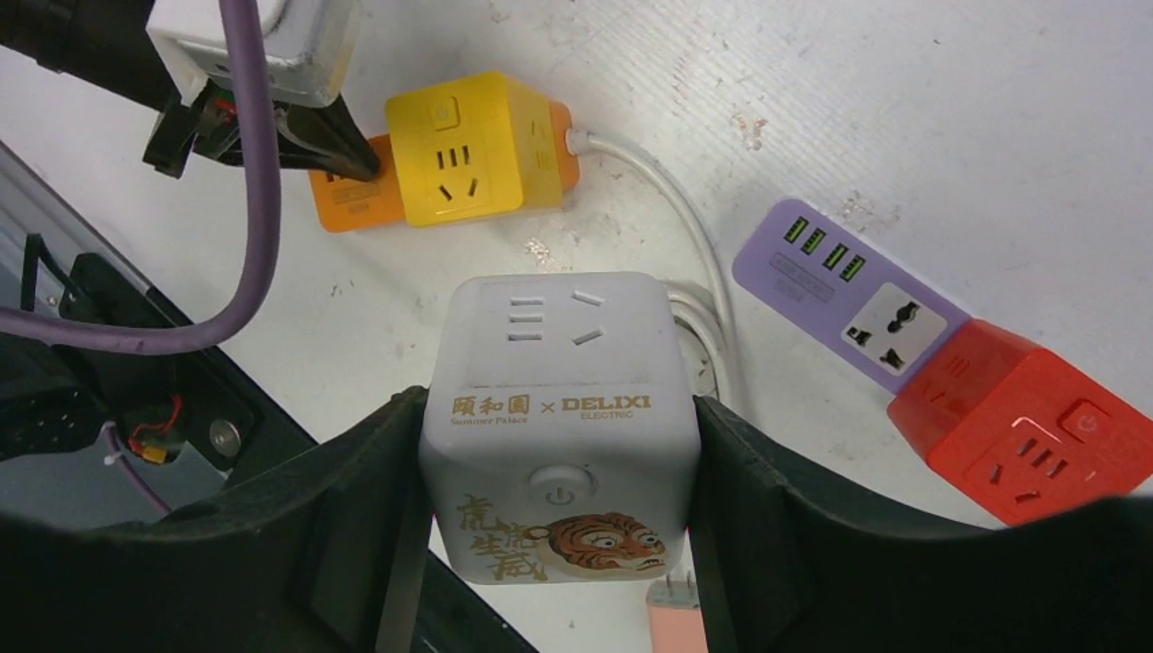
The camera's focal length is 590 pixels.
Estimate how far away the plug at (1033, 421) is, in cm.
20.9
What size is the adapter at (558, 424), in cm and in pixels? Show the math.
Physical span ≈ 7.2 cm
Endpoints: (553, 276), (564, 580)
Span in pixels = sqrt((564 - 553)^2 + (580 - 276)^2) = 304 px
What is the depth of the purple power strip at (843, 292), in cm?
27.0
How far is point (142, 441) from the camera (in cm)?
47.5
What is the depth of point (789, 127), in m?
0.30
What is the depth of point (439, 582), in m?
0.43
